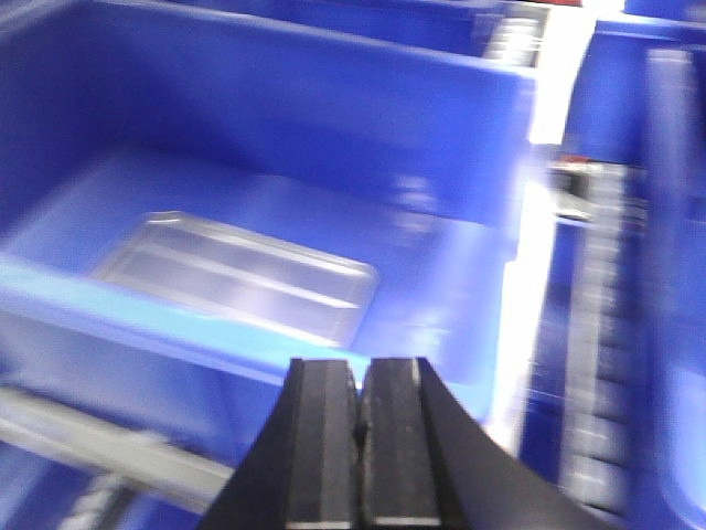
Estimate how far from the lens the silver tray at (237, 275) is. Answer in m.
0.500 m

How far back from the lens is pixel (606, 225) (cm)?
58.5 cm

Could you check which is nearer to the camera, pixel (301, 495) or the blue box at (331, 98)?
Pixel (301, 495)

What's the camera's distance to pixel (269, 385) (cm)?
26.4 cm

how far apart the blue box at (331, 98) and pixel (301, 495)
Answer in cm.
48.2 cm

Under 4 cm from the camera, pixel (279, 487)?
No

